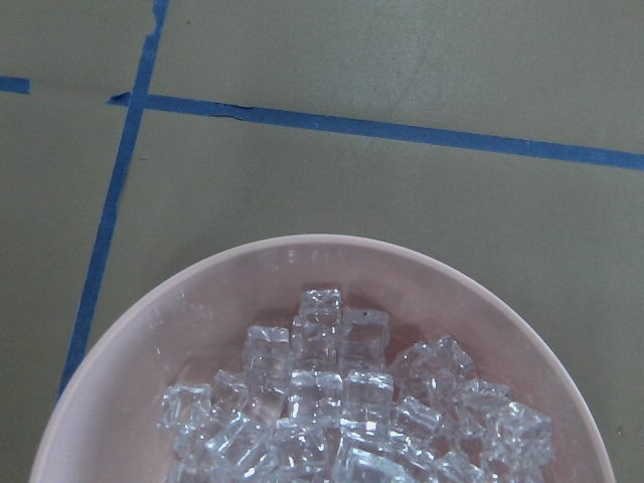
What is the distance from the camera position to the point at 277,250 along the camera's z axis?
177mm

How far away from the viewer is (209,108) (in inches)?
11.54

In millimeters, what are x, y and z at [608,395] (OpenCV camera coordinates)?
(158, 86, 256)

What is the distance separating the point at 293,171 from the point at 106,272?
4.98 inches

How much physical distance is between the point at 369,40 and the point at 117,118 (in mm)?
168

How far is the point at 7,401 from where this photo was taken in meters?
0.264

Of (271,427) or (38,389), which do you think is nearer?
(271,427)

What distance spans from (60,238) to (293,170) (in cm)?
14.6

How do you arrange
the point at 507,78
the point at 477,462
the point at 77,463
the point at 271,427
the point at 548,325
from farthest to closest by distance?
1. the point at 507,78
2. the point at 548,325
3. the point at 271,427
4. the point at 477,462
5. the point at 77,463

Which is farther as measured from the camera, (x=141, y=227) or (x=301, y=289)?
(x=141, y=227)

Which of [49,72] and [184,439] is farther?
[49,72]

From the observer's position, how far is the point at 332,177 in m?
0.283

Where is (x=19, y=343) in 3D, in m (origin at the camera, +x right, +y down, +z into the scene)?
(-0.177, 0.060, 0.270)

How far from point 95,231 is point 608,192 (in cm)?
30.9

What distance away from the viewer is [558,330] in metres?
0.264

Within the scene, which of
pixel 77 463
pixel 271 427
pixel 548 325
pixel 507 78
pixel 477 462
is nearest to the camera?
pixel 77 463

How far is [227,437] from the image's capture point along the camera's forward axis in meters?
0.218

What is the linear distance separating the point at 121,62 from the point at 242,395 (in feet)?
0.734

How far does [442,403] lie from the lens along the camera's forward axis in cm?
21.6

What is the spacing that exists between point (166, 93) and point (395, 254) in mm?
202

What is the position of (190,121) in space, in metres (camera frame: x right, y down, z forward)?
(-0.083, -0.075, 0.292)

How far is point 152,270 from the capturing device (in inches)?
10.88

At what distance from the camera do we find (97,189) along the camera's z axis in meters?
0.285
